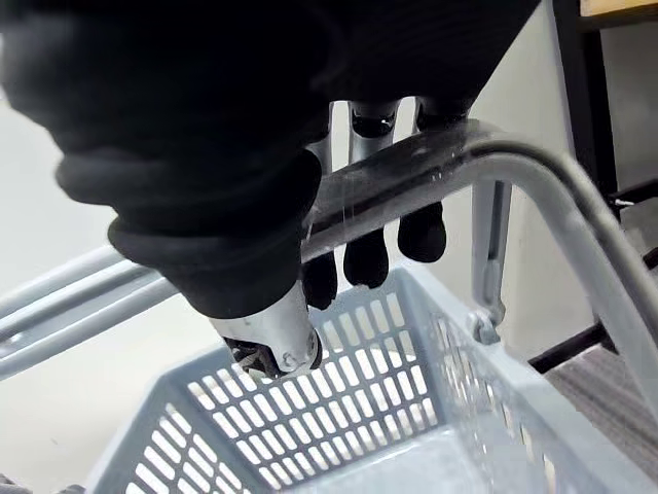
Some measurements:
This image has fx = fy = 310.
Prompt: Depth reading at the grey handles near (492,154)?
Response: about 3.4 inches

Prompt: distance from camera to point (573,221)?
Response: about 3.6 inches

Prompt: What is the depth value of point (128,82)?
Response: about 1.6 inches

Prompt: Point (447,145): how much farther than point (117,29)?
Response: about 1.9 inches

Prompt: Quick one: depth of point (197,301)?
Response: about 3.0 inches

